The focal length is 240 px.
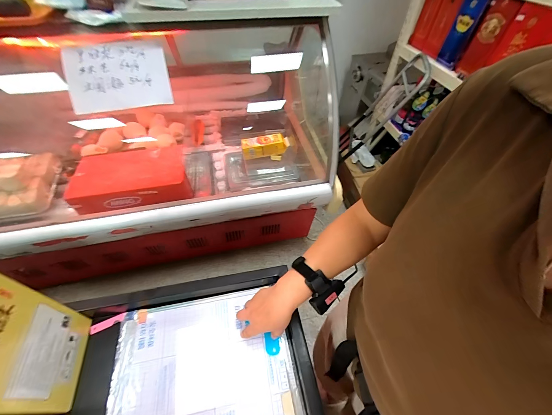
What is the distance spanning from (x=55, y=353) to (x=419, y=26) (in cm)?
153.1

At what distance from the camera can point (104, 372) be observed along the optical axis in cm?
50.1

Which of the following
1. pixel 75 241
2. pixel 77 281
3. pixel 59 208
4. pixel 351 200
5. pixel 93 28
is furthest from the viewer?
pixel 351 200

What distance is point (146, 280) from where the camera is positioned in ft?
4.257

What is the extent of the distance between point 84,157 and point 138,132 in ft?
0.801

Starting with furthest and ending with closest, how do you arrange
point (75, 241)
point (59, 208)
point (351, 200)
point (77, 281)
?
1. point (351, 200)
2. point (77, 281)
3. point (59, 208)
4. point (75, 241)

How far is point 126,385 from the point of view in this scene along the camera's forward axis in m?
0.455

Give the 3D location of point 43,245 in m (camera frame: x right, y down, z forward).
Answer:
(-0.825, 0.136, 0.847)

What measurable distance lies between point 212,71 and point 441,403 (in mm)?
1399

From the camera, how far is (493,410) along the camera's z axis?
0.157 metres

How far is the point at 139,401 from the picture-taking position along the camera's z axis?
0.438 m

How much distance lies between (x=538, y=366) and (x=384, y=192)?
0.691 feet

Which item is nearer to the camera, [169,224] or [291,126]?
[169,224]

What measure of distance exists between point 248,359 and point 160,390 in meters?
0.169

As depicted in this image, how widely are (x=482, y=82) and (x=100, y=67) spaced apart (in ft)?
2.963

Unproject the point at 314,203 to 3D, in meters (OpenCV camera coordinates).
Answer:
(0.168, -0.016, 1.050)

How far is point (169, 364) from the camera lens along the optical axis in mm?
475

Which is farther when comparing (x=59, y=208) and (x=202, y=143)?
(x=202, y=143)

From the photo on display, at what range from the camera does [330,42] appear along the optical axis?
779mm

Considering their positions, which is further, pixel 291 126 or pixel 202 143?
pixel 202 143

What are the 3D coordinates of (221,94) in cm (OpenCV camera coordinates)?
(-31.5, -64.9, 137.8)

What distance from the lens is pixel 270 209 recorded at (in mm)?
1022

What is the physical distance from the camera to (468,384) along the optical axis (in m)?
0.170
